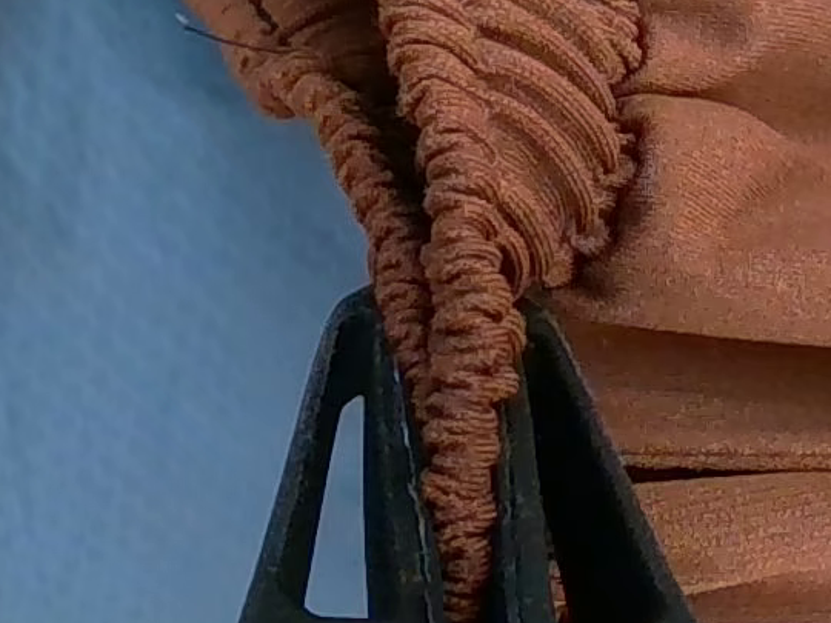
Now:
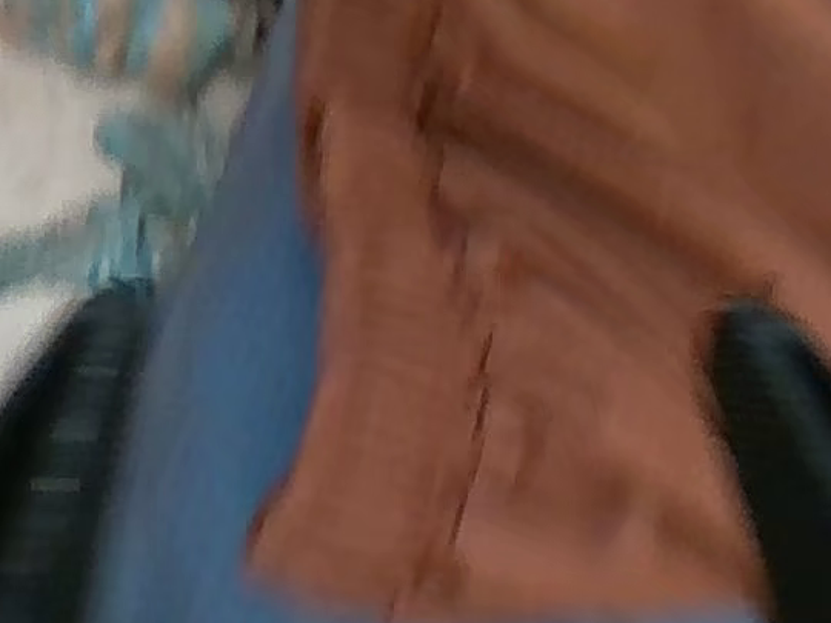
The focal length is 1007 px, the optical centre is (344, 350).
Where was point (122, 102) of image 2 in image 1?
out of view
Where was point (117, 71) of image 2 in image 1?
out of view
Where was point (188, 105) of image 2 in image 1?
out of view
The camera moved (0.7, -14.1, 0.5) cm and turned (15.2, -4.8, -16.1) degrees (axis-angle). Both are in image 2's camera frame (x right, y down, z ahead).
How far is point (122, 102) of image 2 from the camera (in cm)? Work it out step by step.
Same point in image 1: out of view, so can't triangulate
Estimated depth ~ 91.4 cm
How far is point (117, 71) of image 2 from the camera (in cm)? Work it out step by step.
Same point in image 1: out of view, so can't triangulate
Estimated depth ~ 90.6 cm
